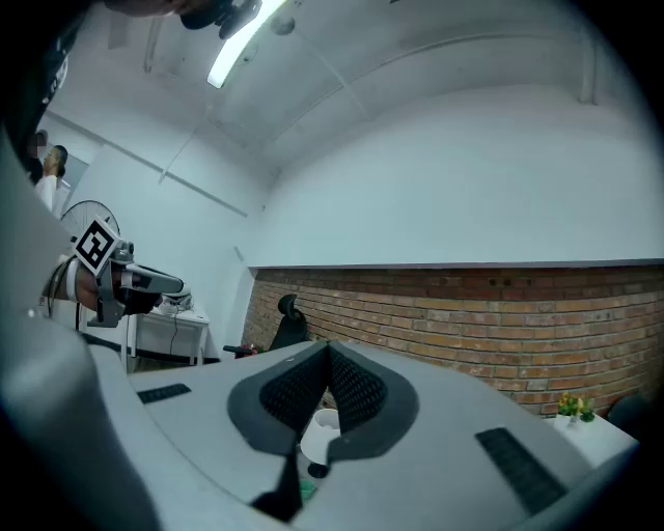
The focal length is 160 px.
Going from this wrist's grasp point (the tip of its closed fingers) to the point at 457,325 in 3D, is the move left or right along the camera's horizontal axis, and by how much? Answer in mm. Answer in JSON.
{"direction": "right", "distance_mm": 608}

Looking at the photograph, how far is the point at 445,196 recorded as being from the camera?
2.279 feet

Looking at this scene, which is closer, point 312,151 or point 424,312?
point 424,312

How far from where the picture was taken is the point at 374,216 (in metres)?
0.95

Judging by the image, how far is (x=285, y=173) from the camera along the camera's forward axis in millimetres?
2382

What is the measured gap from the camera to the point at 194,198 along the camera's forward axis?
1534mm

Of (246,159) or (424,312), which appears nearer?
(424,312)

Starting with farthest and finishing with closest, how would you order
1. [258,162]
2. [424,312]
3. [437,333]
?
[258,162], [424,312], [437,333]

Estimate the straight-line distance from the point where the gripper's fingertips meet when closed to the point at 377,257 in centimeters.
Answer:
78.9

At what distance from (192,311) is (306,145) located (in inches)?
103.82

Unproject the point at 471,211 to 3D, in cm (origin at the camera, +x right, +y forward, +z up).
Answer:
(68.0, 58.9, 26.0)

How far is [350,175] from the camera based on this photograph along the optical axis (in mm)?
1258

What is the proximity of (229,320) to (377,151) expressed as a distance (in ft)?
8.14

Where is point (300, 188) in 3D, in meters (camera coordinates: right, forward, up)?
(-0.366, 1.783, 0.929)

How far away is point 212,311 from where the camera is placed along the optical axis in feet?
5.36

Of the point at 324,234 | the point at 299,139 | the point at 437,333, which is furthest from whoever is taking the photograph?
the point at 299,139

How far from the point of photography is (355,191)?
1144 millimetres

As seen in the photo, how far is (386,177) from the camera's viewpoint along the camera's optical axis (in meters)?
0.99

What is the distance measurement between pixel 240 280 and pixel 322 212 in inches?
57.50

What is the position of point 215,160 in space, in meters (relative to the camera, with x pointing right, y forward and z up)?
(-1.654, 1.715, 1.504)

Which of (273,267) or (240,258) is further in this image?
(240,258)

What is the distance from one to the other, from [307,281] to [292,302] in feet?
1.12

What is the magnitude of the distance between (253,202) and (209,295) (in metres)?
1.47

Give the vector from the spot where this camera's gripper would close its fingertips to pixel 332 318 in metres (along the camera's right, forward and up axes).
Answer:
(0.020, 0.963, -0.326)

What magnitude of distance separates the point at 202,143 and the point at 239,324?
262.6 centimetres

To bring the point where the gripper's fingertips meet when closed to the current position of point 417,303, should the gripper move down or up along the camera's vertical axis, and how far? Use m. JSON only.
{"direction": "down", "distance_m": 0.152}

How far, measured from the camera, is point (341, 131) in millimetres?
1726
